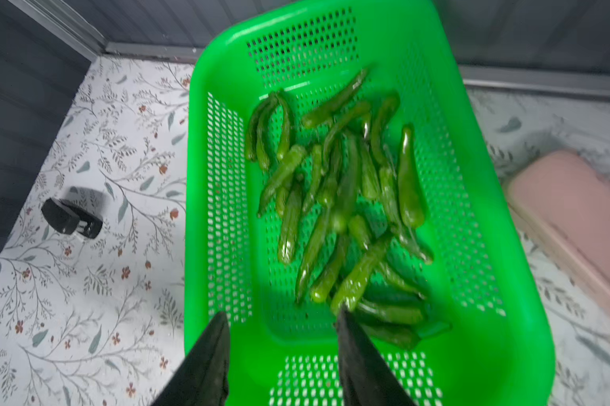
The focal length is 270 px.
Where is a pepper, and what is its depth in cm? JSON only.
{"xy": [323, 113], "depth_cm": 33.5}
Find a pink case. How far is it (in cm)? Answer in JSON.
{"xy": [600, 236], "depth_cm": 22.0}
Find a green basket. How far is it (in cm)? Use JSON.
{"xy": [481, 370], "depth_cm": 18.9}
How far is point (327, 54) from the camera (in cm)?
34.1
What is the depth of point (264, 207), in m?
0.335
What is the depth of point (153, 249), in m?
0.380
